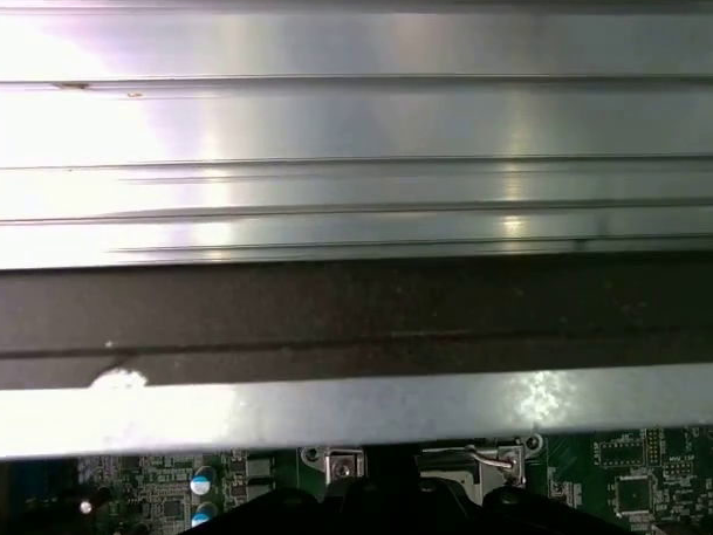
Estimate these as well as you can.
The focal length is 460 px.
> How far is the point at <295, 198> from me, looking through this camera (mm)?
Around 222 mm.
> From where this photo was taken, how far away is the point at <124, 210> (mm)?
Around 218 mm.
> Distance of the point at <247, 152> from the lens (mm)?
Around 220 mm.
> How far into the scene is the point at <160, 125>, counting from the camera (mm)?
Around 218 mm.
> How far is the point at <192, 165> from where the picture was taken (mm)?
Around 222 mm.
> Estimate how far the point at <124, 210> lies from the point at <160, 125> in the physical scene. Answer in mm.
Around 43 mm.
